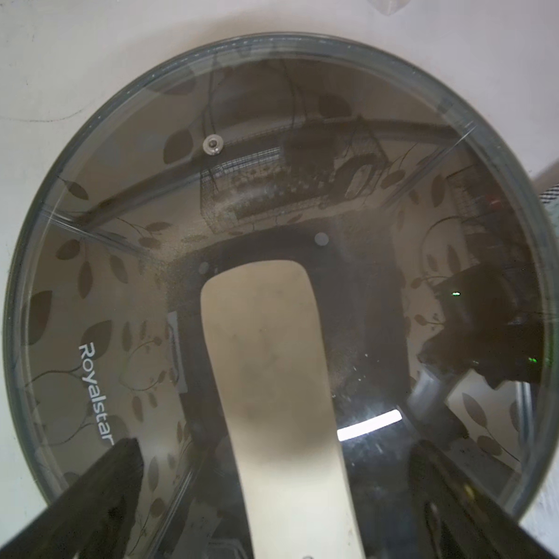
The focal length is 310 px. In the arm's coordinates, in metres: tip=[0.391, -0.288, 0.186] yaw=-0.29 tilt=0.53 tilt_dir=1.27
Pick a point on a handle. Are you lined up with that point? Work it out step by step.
Handle: at (266, 363)
Going straight down, the gripper lands at: (275, 431)
Offset right in the image: about -0.004 m
Offset up in the image: about 0.023 m
Image right, in the arm's axes = (cos(yaw), sin(yaw)) = (cos(-0.29), sin(-0.29)) = (0.958, -0.286)
Image up, in the arm's axes = (-sin(yaw), cos(yaw)) = (0.286, 0.958)
Move = offset right * image right + offset up * image up = -0.004 * (0.958, -0.286) + 0.023 * (0.286, 0.958) = (0.003, 0.023) m
Target = tip + move = (0.391, -0.288) + (0.003, 0.023) = (0.394, -0.265) m
Length of the move = sqrt(0.003^2 + 0.023^2) = 0.023 m
Lined up (within 0.02 m)? 0.023 >= 0.02, so no
